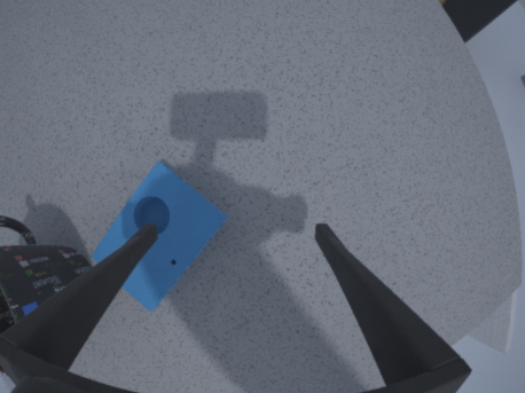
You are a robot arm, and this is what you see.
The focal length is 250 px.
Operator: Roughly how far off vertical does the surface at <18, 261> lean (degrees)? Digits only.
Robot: 1
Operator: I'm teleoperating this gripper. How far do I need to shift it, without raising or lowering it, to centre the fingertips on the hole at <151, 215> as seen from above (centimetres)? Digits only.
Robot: 6.5
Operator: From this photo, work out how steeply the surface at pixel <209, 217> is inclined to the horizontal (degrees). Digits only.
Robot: 0
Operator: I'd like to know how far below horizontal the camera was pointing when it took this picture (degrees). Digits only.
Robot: 85
